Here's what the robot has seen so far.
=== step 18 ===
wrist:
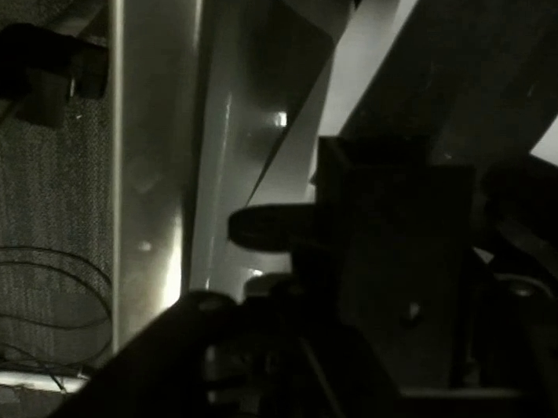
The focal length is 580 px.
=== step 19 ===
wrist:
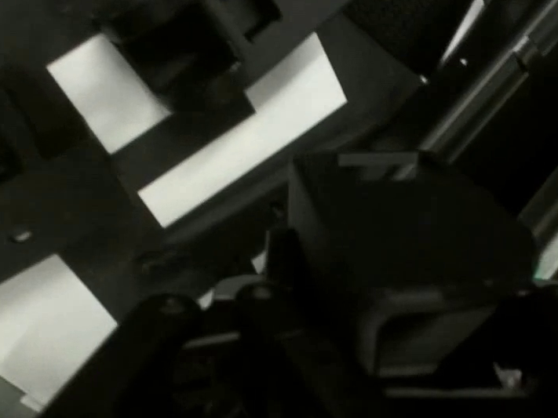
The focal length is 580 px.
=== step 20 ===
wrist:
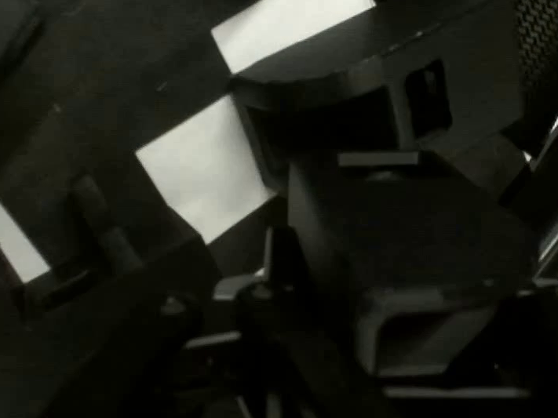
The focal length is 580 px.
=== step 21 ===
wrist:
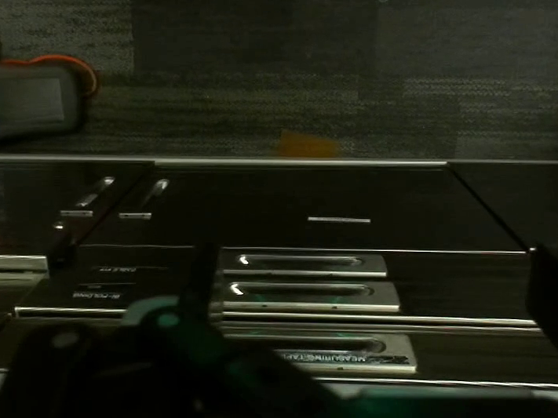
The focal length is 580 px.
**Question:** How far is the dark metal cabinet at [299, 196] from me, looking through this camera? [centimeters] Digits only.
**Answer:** 92.5

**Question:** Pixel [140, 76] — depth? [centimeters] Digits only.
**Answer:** 127.4

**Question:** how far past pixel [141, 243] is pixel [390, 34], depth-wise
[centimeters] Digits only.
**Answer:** 46.6

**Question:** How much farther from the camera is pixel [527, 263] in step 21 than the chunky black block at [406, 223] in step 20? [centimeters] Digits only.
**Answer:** 56.8

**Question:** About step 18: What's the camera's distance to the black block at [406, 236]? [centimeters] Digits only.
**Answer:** 13.5

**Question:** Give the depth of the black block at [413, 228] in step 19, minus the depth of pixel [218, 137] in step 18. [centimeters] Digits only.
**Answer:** -6.7

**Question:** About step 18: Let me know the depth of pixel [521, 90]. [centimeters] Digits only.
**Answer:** 18.3

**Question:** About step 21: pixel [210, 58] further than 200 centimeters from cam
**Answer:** No

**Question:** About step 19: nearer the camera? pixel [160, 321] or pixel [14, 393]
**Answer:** pixel [160, 321]

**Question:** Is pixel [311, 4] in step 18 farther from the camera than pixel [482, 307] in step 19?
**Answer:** Yes

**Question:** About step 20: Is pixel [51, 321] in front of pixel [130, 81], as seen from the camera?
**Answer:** Yes

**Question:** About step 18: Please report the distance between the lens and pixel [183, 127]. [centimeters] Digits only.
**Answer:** 11.5

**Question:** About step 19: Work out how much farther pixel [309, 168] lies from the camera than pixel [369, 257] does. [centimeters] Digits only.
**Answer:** 3.3

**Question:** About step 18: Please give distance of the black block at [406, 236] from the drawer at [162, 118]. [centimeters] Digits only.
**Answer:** 6.2

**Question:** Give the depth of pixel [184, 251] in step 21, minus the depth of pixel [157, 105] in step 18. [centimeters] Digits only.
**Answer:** 60.9

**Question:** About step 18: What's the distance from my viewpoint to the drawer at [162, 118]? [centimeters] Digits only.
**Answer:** 11.3

